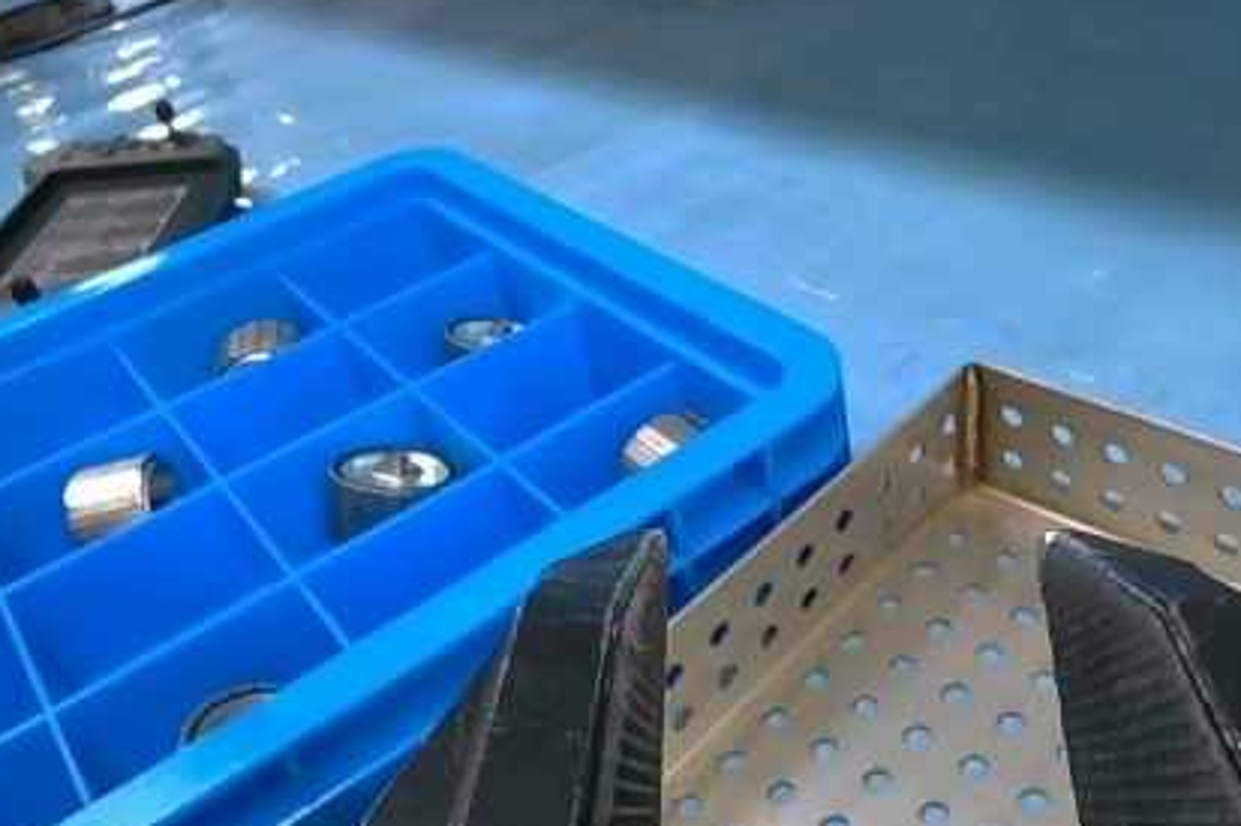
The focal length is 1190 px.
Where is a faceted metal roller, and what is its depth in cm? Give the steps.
Location: (377, 479)
Opposite edges: (335, 504), (427, 454)
Size in pixels = sqrt((427 - 335)^2 + (504 - 454)^2) = 105 px
Real size ≈ 2.7 cm
Distance = focal length * real size / size in pixels = 1190 * 2.7 / 105 = 30.6 cm
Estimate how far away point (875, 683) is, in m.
0.26
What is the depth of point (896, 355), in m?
0.36
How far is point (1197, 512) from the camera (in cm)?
27.1
